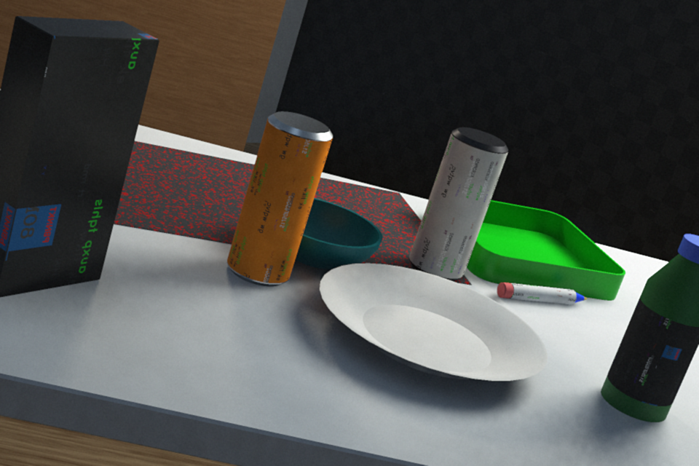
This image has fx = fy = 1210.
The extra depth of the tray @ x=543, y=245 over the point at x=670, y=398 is thirty-three centimetres.
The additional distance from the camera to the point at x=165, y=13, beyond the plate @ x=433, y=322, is one hundred forty-seven centimetres.
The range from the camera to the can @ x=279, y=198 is ninety-four centimetres.
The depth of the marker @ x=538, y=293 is one hundred twelve centimetres.
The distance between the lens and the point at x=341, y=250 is one hundred one centimetres.
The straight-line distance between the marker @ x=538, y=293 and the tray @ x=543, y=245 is seventeen centimetres.
